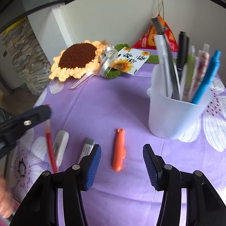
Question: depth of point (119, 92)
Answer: 0.230 m

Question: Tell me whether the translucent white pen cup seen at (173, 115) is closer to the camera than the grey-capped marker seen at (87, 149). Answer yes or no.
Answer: yes

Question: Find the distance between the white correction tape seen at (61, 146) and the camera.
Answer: 0.168 m

